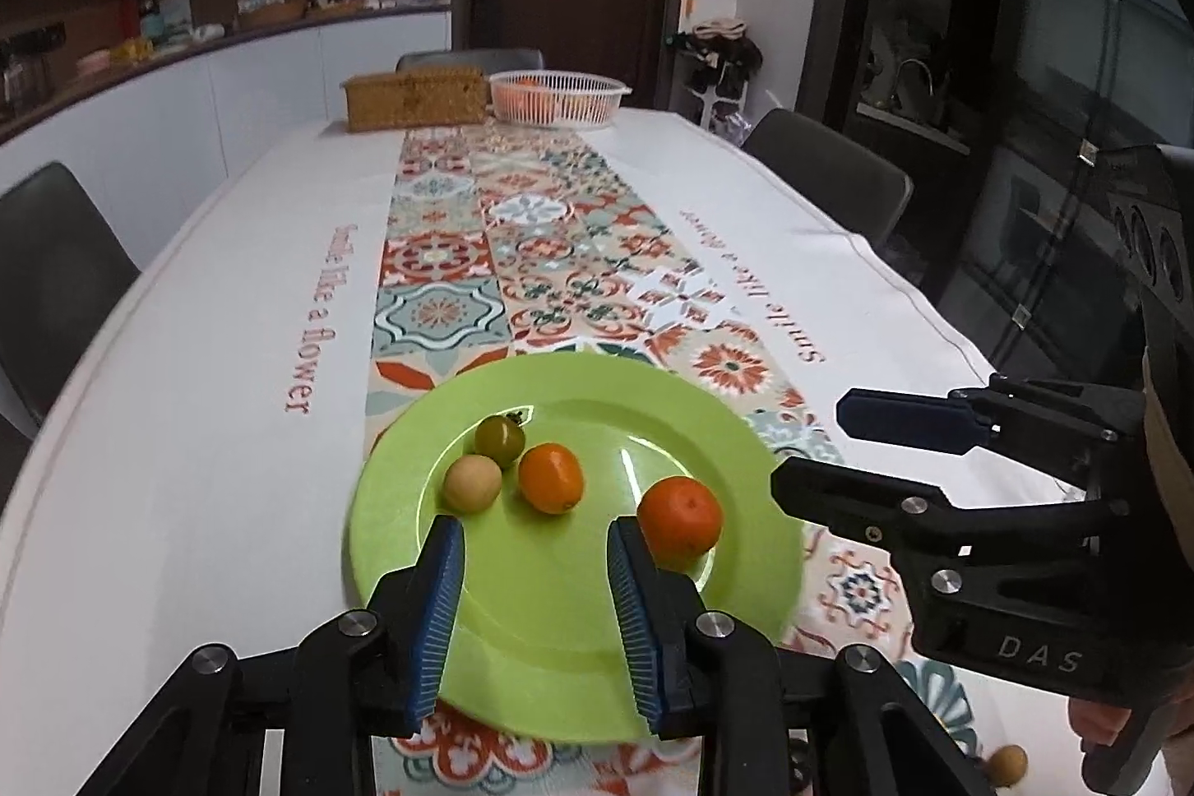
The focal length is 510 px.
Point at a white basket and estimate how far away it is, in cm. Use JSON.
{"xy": [529, 97], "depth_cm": 76.1}
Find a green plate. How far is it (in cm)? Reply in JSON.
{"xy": [534, 664], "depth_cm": 18.2}
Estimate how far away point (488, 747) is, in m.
0.16
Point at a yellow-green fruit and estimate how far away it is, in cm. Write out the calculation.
Location: (469, 487)
Endpoints: (442, 484), (502, 484)
Apparent size = 502 - 442 = 60 px
Physical size ≈ 2.8 cm
Distance = focal length · physical size / apparent size = 510 · 2.8 / 60 = 23.8 cm
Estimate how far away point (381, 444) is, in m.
0.25
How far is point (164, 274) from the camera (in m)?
0.42
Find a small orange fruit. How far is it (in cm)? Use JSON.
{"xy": [680, 516], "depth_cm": 20.8}
